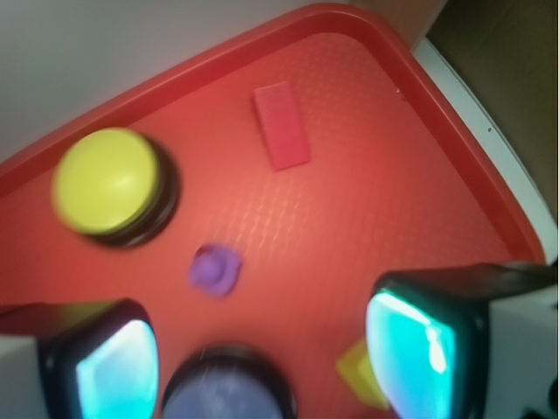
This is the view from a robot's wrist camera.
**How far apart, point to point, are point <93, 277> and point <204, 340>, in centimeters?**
Approx. 9.5 cm

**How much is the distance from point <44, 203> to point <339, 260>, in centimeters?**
Approx. 23.2 cm

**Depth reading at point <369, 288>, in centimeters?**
Approx. 20.0 cm

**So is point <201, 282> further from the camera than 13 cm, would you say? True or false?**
True

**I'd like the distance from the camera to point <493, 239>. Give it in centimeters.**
Approx. 20.4 cm

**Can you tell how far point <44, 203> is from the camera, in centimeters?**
Approx. 21.8 cm

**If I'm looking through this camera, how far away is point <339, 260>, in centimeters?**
Approx. 20.5 cm

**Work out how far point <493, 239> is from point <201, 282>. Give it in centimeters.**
Approx. 21.5 cm

